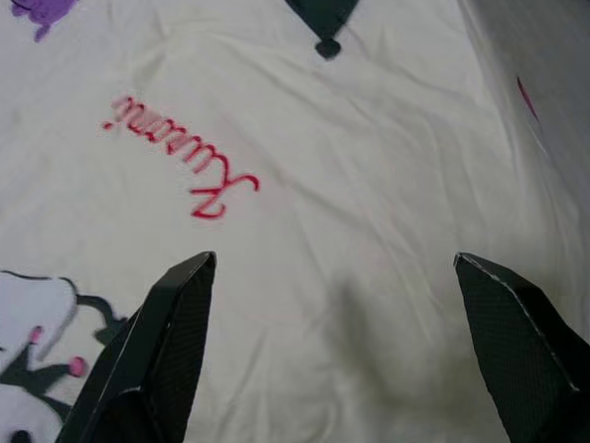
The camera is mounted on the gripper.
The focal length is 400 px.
At what distance from the camera does the spot at pixel <180, 84> appear (inches)? 12.0
Give me the direct distance from the spot at pixel <167, 239> to the red script near <185, 157>. Give it in inches. 2.4
How far is the spot at pixel <180, 84> away from the spot at pixel <248, 59> (inches)? 2.3
Camera distance of the spot at pixel <411, 275> (inches)? 9.2
